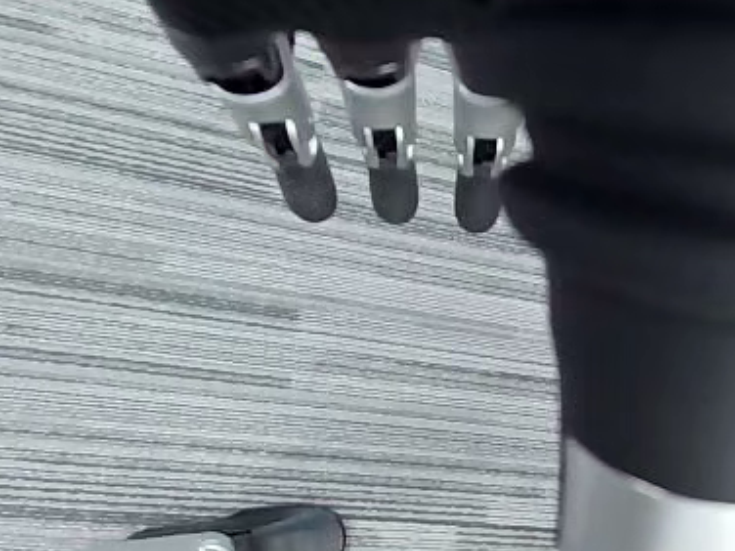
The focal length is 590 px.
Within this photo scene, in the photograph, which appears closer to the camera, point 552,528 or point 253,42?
point 253,42

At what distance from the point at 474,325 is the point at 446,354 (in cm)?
4.6

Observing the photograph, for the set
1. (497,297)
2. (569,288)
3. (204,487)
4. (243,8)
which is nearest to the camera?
(569,288)

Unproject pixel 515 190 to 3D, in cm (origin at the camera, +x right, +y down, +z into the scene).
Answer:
(1.5, -0.9, 5.9)

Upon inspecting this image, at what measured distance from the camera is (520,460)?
60.7 cm

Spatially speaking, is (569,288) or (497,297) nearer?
(569,288)

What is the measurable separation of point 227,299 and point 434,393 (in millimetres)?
228

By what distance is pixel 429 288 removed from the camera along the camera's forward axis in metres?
0.640

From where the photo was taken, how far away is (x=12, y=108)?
24.79 inches

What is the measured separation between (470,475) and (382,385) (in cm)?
13.3

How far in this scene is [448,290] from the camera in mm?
641

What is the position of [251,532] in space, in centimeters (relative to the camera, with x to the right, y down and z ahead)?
(-10.6, 23.6, 54.9)

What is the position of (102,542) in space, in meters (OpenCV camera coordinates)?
(-0.230, 0.236, 0.548)

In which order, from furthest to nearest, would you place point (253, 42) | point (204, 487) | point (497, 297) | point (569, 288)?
point (497, 297) → point (204, 487) → point (253, 42) → point (569, 288)

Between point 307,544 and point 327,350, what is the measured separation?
0.187 meters

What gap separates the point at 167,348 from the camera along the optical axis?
59.4 centimetres

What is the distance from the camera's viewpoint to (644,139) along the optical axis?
0.044 metres

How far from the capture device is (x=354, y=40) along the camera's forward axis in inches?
3.03

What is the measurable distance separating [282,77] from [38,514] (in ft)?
1.819

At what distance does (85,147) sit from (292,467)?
365mm

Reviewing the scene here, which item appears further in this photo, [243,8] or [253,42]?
[253,42]

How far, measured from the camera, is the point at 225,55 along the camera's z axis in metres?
0.115

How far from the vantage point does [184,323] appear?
602 mm
